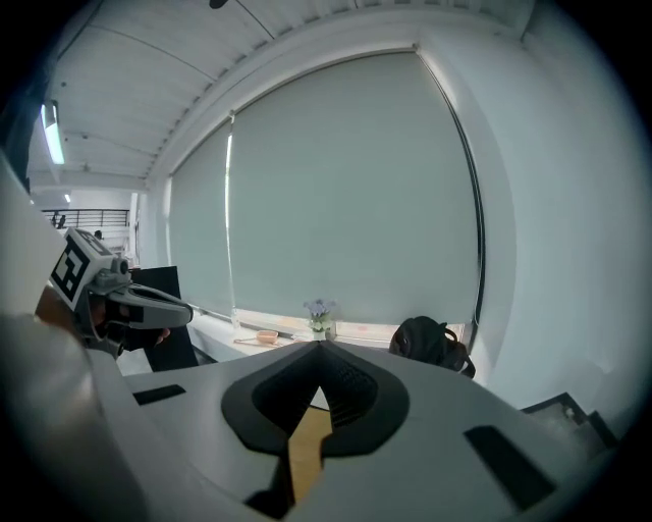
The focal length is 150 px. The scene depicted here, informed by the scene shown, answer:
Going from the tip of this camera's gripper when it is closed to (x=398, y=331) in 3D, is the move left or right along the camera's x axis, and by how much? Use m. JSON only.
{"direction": "right", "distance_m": 0.399}

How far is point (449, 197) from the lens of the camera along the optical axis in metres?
0.615

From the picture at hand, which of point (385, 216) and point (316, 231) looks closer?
point (385, 216)

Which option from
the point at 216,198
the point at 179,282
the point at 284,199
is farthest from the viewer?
the point at 179,282

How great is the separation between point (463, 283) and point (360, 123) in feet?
3.490

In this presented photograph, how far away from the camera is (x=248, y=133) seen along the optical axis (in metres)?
1.003

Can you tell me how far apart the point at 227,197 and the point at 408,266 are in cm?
144.4

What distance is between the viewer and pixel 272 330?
1.224 metres

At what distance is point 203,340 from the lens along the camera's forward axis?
1.211 meters

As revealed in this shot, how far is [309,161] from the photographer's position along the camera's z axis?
851 millimetres

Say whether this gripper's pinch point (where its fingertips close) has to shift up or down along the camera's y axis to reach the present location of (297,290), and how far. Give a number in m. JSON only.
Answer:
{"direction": "down", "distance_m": 0.112}

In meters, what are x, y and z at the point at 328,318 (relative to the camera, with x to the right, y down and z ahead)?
(0.032, 0.295, 0.812)

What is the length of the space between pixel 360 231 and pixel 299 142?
72.9 centimetres

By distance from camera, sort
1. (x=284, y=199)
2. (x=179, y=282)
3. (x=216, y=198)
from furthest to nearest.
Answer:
(x=179, y=282) → (x=216, y=198) → (x=284, y=199)

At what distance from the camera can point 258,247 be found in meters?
1.061

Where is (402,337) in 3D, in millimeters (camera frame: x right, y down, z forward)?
(382, 351, 647)

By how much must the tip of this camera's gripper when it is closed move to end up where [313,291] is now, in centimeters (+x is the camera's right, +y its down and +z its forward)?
(-5.2, 11.2, 83.5)

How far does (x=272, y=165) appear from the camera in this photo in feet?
3.107

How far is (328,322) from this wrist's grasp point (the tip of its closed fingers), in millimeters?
753

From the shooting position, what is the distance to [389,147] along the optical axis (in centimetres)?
68.2

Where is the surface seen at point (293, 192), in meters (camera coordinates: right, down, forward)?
(-0.182, -0.456, 0.911)

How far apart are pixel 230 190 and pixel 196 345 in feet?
5.514

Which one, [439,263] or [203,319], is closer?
[439,263]

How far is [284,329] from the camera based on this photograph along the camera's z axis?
120.2 centimetres

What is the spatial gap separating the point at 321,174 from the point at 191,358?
174.6cm

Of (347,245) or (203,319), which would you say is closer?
(347,245)

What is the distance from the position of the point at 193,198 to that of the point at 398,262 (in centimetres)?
213.3
